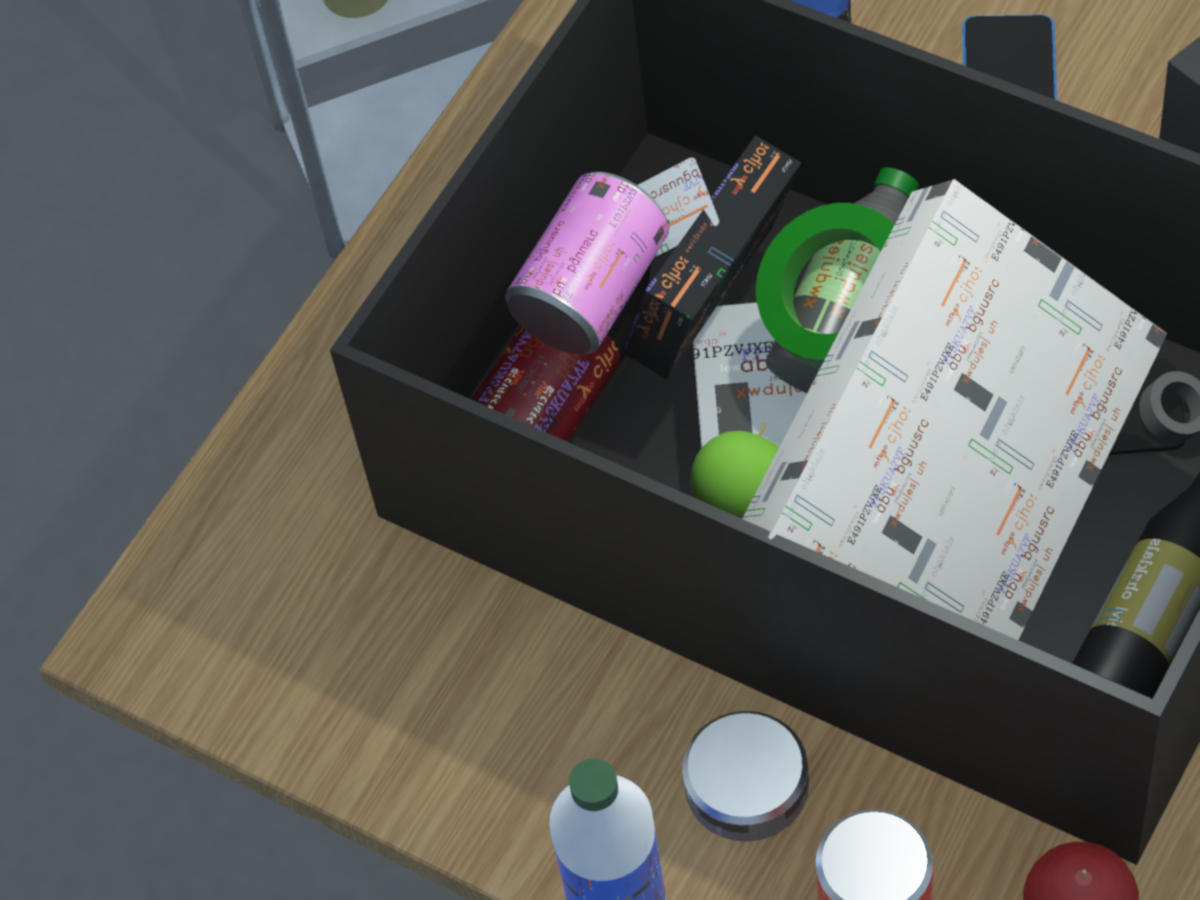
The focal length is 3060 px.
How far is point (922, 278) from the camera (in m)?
1.996
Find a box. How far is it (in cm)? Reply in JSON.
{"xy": [959, 413], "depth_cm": 200.0}
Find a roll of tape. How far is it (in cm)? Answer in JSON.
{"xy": [1157, 413], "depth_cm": 217.3}
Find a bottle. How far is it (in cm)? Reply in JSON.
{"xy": [605, 837], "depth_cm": 190.9}
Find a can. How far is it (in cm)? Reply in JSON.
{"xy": [587, 263], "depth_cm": 208.7}
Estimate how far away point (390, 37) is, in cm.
350.6
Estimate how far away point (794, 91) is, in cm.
224.1
